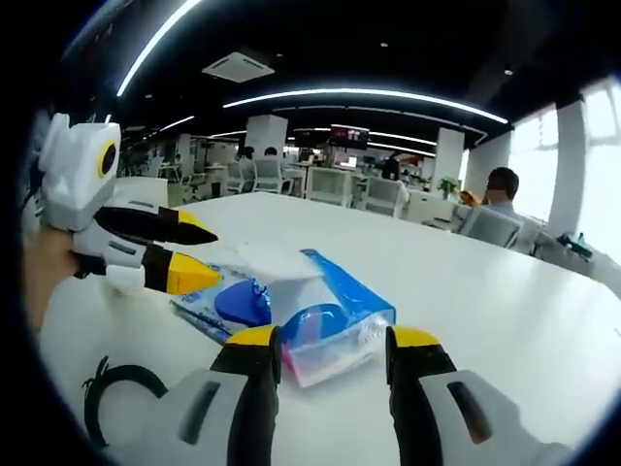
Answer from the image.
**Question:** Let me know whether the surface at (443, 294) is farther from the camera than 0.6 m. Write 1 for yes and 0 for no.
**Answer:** 0

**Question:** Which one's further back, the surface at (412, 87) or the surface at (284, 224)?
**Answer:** The surface at (412, 87)

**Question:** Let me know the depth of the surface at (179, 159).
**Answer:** 3.91 m

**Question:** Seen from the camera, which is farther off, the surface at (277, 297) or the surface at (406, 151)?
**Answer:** The surface at (406, 151)

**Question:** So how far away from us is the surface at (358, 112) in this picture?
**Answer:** 4.85 m

